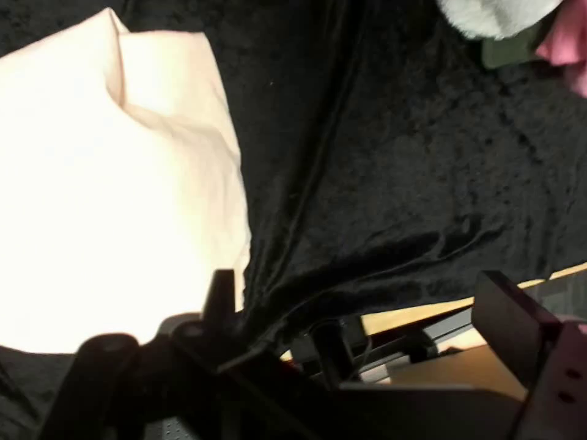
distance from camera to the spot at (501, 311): 14.5 cm
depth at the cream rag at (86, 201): 30.0 cm
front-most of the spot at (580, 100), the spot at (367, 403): the spot at (367, 403)
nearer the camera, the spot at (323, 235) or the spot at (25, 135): the spot at (25, 135)
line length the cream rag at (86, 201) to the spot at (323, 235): 20.0 cm
